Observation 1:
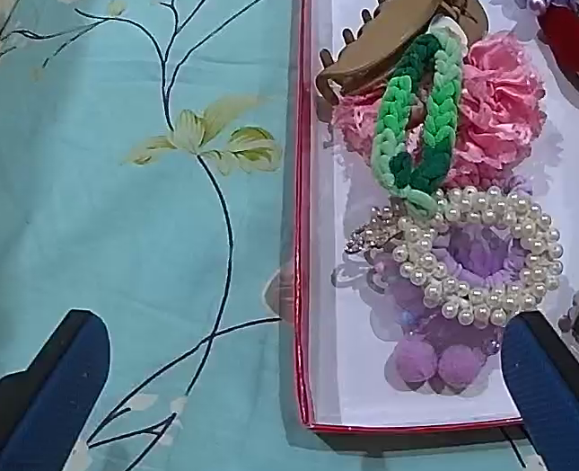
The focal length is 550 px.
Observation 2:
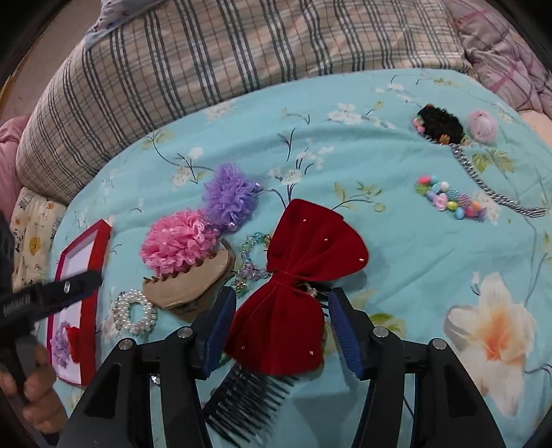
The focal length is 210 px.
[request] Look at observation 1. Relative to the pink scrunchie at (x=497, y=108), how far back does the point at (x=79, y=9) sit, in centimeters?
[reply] The extra depth of the point at (x=79, y=9) over the pink scrunchie at (x=497, y=108) is 8.8 cm.
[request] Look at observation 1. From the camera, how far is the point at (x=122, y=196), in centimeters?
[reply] The depth at the point at (x=122, y=196) is 25.7 cm.
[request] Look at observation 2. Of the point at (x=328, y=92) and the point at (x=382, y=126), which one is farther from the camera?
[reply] Measured from the camera, the farther of the point at (x=382, y=126) and the point at (x=328, y=92) is the point at (x=328, y=92).
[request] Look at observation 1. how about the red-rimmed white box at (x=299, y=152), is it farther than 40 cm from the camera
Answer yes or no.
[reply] No
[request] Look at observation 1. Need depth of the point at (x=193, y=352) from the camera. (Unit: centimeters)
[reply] Relative to the camera, the point at (x=193, y=352) sits at a depth of 22.4 cm.
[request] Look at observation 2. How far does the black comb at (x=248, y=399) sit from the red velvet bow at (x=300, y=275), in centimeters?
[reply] Going straight from the red velvet bow at (x=300, y=275) to the black comb at (x=248, y=399) covers 9.6 cm.
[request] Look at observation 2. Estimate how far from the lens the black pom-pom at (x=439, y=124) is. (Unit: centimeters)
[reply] The depth of the black pom-pom at (x=439, y=124) is 17.3 cm.
